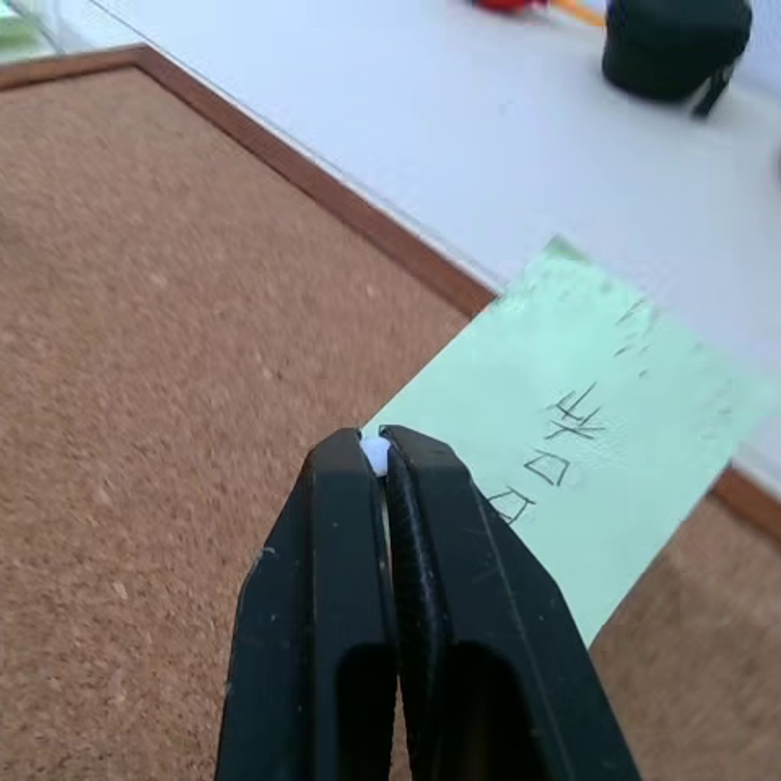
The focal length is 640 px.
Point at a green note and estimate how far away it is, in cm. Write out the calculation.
Pixel: (588, 414)
Endpoints: (475, 321), (682, 518)
Apparent size = √((682 − 475)² + (518 − 321)²) = 286 px
Physical size ≈ 5.7 cm
Distance = focal length × physical size / apparent size = 640 × 5.7 / 286 = 12.8 cm
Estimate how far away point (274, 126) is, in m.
0.314
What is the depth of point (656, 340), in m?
0.132
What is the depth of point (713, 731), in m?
0.144
